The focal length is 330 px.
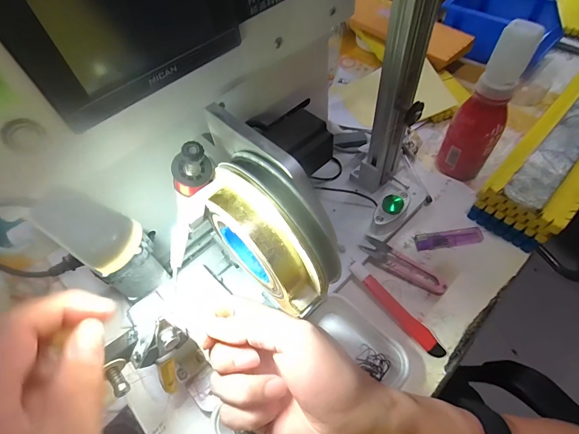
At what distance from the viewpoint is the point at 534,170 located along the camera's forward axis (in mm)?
379

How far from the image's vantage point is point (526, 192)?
0.360 meters

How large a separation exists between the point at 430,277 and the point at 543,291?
1070 millimetres

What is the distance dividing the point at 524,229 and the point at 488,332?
2.798 ft

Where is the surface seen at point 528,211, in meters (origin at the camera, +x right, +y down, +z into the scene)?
(0.259, -0.006, 0.358)

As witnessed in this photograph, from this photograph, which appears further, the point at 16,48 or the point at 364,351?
the point at 364,351

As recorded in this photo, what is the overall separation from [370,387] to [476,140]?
32.7 centimetres

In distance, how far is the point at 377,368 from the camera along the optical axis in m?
0.330

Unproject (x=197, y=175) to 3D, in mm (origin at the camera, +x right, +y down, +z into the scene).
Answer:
(-65, -29, 234)

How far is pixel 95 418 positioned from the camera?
0.162 m

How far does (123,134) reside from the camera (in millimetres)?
237

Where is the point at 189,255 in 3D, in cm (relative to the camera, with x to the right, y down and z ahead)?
(-11.5, 4.5, 37.9)

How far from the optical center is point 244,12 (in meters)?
0.246

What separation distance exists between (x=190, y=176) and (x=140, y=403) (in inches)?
9.55

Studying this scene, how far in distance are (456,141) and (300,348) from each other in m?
0.342

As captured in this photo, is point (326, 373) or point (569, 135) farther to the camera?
point (569, 135)

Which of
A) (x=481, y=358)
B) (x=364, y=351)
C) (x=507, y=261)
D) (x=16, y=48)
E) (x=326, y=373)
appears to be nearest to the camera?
(x=16, y=48)

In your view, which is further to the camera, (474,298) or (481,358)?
(481,358)

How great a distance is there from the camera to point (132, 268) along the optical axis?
29.9 cm

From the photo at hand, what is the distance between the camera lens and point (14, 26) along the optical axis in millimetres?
162

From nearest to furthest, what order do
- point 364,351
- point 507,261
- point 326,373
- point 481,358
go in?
point 326,373, point 364,351, point 507,261, point 481,358

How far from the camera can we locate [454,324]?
352 millimetres

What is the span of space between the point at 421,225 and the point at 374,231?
0.072 metres
